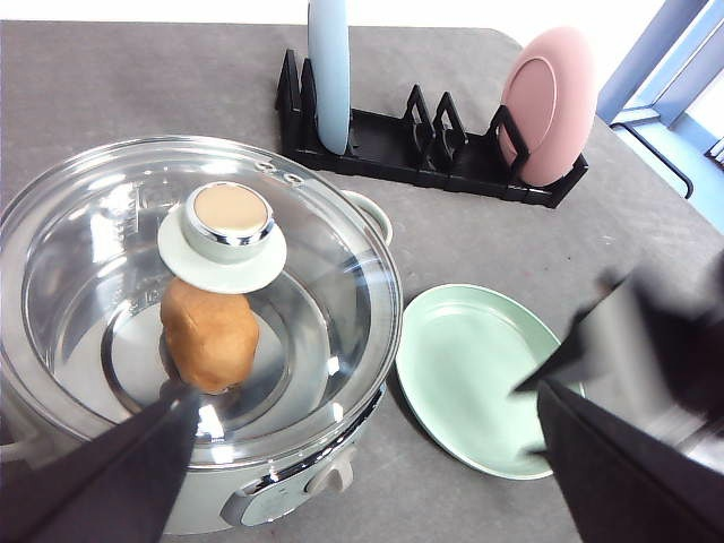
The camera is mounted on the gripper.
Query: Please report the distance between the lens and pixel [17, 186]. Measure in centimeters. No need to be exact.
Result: The depth is 47 cm.
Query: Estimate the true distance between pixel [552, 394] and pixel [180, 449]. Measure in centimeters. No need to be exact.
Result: Close to 8 cm.
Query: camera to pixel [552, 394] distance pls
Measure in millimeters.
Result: Around 117 mm.
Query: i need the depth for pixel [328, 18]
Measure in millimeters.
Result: Somewhere near 476 mm.
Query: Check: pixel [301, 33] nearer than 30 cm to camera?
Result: no
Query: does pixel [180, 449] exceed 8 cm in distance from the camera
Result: yes
